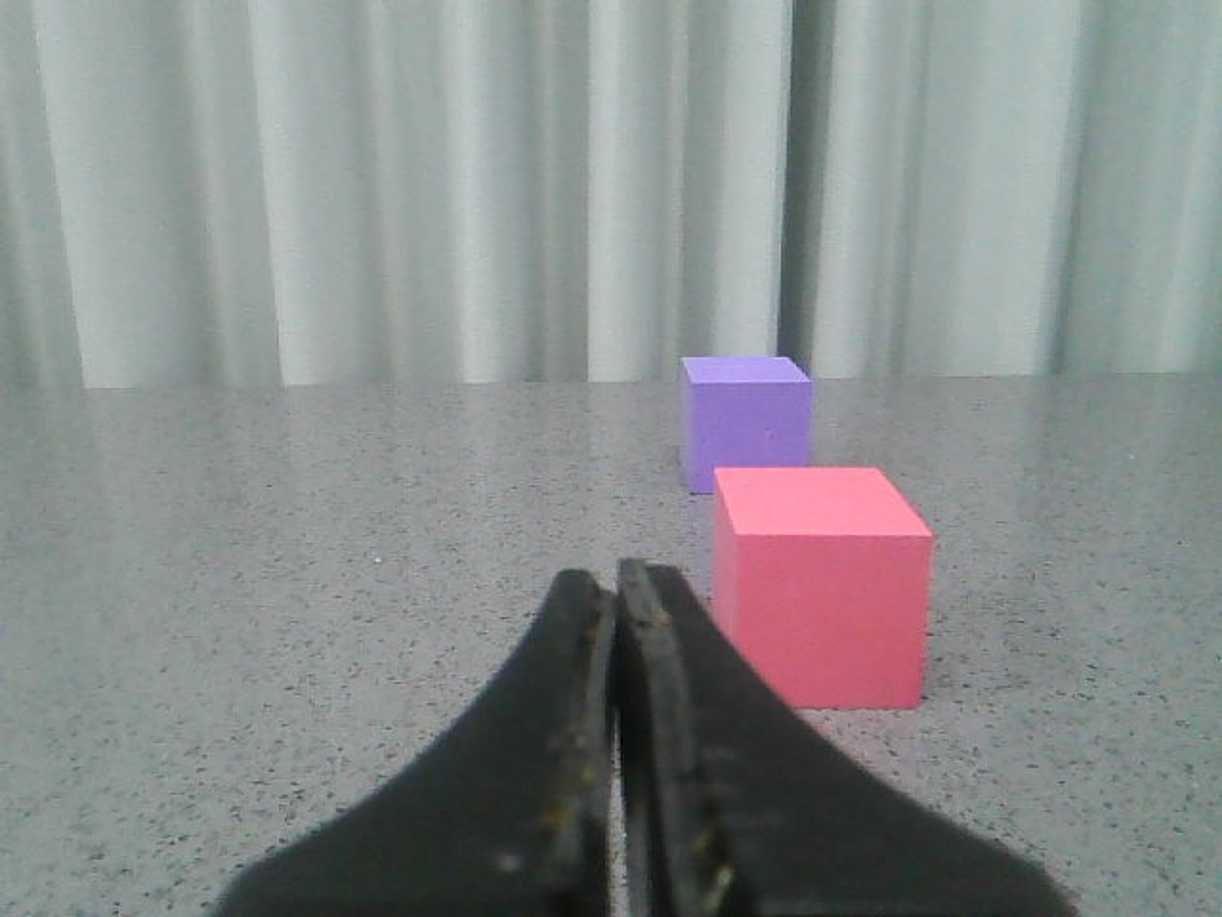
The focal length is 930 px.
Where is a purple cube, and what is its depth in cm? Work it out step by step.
Pixel: (745, 423)
Edge pixels: (682, 425), (812, 425)
Size in the image = 812 - 682 = 130 px
Actual size ≈ 6.6 cm
Depth = focal length × actual size / size in the image = 930 × 6.6 / 130 = 47.2 cm
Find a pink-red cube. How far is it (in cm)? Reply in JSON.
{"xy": [821, 587], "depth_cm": 29.2}
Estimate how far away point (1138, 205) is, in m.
0.723
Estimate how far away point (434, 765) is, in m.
0.073
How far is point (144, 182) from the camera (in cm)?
67.7
